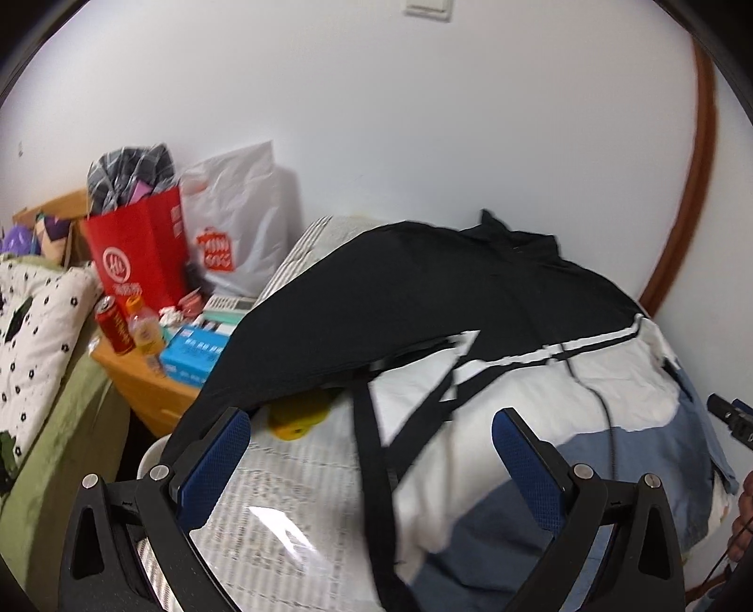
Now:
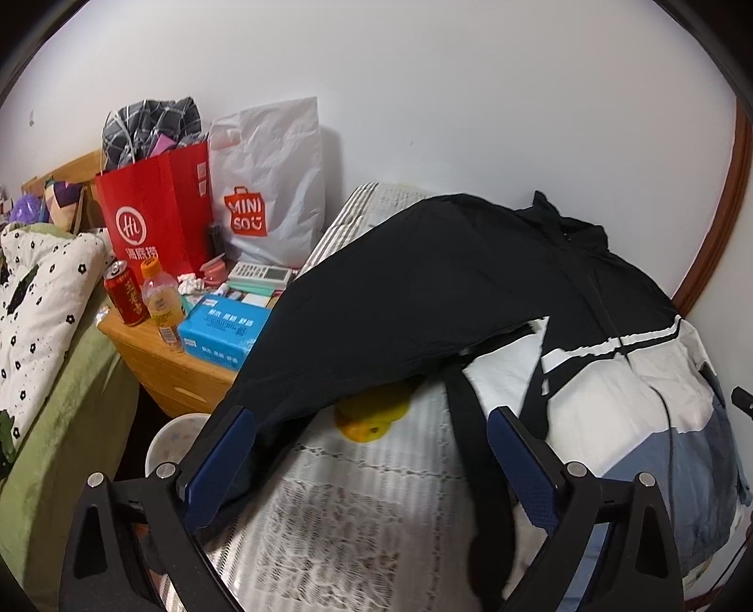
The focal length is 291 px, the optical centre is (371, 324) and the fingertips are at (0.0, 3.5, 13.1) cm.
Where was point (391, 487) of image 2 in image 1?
[308, 475]
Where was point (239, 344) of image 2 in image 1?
[211, 368]
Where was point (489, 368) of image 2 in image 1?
[392, 380]
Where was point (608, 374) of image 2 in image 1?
[532, 381]
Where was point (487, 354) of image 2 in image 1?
[396, 369]
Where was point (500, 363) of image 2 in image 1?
[405, 375]
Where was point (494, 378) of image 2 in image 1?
[394, 388]
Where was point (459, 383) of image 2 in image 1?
[363, 393]
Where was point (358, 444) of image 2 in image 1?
[285, 441]
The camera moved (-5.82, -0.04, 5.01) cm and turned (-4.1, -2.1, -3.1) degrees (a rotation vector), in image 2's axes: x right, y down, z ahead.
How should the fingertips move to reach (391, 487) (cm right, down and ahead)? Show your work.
Same point in image 1: (308, 475)
Lens distortion: too large to triangulate
Depth ≈ 15.4 cm
Right of the camera ≈ 1.2 cm
Down from the camera ≈ 9.7 cm
From the fingertips = (right, down, depth) - fingertips = (1.2, 9.7, 15.4) - (0.0, 3.5, 13.1) = (1.2, 6.2, 2.3) cm
Between the fingers? no
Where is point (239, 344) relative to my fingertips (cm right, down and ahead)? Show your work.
Same point in image 1: (211, 368)
Lens distortion: too large to triangulate
Depth ≈ 33.6 cm
Right of the camera ≈ -16.5 cm
Down from the camera ≈ 2.5 cm
From the fingertips = (right, down, depth) - fingertips = (-16.5, 2.5, 33.6) - (0.0, 3.5, 13.1) = (-16.5, -1.0, 20.5) cm
Between the fingers? no
